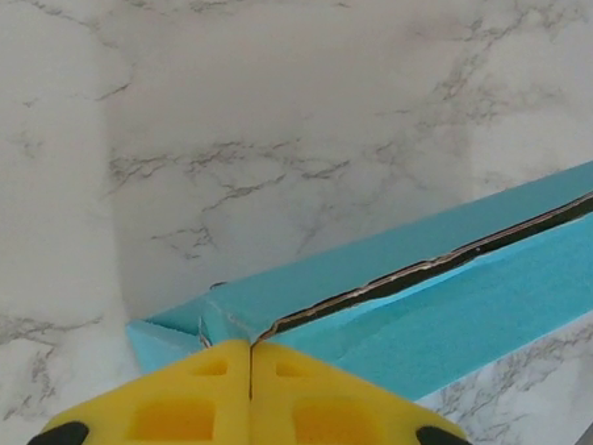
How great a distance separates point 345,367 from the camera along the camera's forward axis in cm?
11.2

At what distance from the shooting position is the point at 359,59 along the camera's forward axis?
29.7 centimetres

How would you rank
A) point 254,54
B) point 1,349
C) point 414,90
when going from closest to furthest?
1. point 1,349
2. point 254,54
3. point 414,90

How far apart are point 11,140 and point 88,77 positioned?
46 mm

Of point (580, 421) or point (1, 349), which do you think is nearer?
point (1, 349)

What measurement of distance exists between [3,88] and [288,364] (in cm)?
20.0

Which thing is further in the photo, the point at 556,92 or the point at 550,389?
the point at 556,92

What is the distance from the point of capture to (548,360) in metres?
0.317

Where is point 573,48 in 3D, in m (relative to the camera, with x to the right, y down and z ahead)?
(0.194, -0.123, 0.376)

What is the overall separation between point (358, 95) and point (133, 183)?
0.136 metres

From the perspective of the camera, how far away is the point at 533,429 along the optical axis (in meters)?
0.303

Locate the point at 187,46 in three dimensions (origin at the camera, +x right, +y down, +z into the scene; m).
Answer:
(-0.055, -0.089, 0.253)

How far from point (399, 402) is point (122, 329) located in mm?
173

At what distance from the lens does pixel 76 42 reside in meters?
0.230

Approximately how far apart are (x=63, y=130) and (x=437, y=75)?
21.8cm

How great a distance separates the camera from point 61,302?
0.210 meters

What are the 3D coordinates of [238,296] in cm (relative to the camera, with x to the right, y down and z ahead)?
(-1.3, 1.6, 11.1)

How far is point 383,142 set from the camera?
0.963ft

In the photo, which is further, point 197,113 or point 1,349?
point 197,113

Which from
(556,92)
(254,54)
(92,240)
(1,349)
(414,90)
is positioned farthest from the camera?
(556,92)

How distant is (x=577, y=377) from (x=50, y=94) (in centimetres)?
33.2

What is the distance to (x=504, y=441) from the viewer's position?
0.293 metres

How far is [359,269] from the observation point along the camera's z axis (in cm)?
12.0
